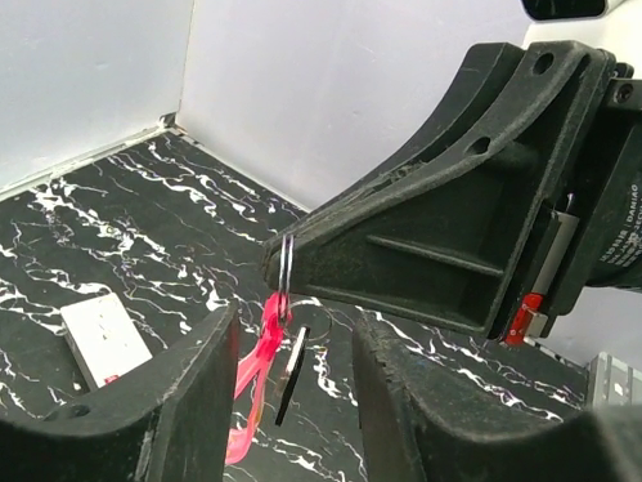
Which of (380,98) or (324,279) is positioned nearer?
(324,279)

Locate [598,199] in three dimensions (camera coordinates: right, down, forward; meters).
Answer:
(0.090, -0.013, 0.166)

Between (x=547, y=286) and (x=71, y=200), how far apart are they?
59.4cm

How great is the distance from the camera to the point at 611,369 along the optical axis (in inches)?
26.62

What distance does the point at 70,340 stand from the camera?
0.45 metres

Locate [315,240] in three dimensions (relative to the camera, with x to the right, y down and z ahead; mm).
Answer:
(-2, 0, 162)

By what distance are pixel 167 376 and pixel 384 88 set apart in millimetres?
623

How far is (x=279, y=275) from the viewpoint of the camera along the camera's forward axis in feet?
0.53

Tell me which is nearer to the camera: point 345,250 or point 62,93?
point 345,250

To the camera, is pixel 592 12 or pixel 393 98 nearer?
pixel 592 12

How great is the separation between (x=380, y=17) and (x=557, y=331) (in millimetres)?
483

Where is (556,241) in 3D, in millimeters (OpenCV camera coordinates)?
(78, 0, 171)

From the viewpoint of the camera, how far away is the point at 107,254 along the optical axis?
1.863 feet

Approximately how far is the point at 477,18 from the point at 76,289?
530 mm

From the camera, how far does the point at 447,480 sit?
2.26 inches

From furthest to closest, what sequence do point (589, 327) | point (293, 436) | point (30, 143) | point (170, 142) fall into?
point (170, 142) > point (589, 327) > point (30, 143) > point (293, 436)

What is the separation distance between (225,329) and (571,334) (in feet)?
2.29

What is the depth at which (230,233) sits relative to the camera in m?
0.66

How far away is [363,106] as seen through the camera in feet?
2.25

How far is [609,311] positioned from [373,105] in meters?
0.41

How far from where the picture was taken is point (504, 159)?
165mm

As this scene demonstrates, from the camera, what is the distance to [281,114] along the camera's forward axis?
758mm

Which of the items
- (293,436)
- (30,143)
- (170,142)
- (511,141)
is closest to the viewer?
(511,141)
